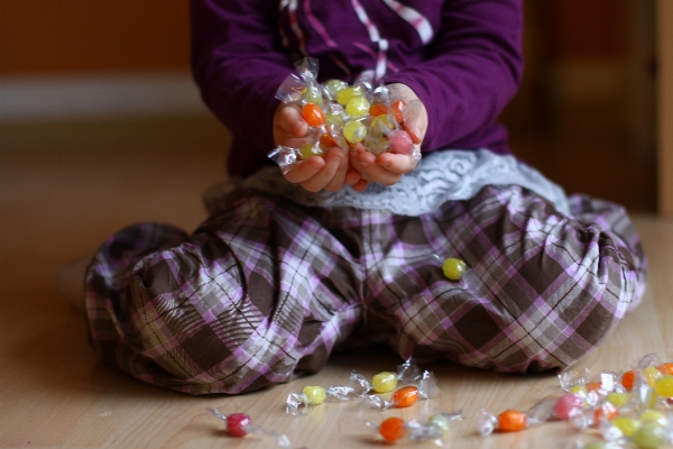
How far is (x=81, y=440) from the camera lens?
687 millimetres

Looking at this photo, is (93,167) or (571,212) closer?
(571,212)

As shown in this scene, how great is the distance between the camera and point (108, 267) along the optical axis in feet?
2.86

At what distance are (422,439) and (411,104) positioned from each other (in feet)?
1.00

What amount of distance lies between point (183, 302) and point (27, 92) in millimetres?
1989

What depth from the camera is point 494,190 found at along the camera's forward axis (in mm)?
881

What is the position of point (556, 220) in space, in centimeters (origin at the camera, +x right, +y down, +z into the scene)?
(22, 0, 83)

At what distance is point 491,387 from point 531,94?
1623 millimetres

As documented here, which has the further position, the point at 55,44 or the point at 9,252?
the point at 55,44

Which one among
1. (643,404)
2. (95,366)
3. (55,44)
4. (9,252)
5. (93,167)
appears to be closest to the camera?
(643,404)

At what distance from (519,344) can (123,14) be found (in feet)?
6.62

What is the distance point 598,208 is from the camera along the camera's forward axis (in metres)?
1.00

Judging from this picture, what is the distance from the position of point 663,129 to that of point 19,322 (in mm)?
983

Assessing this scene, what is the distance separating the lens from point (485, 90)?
2.89 ft

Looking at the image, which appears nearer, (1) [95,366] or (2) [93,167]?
(1) [95,366]

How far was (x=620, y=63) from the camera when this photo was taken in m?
2.24

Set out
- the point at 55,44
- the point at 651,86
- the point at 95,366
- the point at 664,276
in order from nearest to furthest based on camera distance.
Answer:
1. the point at 95,366
2. the point at 664,276
3. the point at 651,86
4. the point at 55,44

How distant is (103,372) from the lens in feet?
2.78

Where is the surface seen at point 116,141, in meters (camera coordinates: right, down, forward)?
(-0.67, -0.25, 2.50)

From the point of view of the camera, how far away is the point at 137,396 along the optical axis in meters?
0.78

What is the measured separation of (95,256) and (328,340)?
0.27 meters

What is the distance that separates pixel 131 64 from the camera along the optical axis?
250cm

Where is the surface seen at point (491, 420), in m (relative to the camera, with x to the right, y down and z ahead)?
(0.12, 0.16, 0.66)
